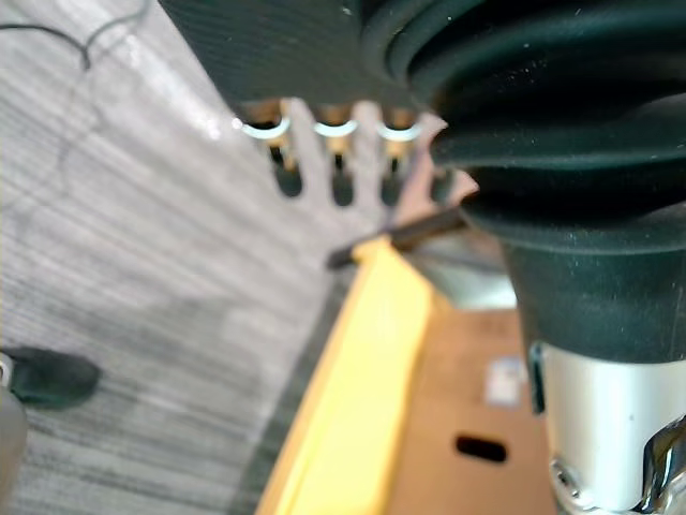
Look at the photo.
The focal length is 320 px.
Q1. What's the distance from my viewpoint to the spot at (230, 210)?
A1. Around 62.0 cm.

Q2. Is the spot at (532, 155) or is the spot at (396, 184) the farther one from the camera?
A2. The farther one is the spot at (396, 184).

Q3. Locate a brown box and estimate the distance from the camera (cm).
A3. (472, 420), 41.7 cm

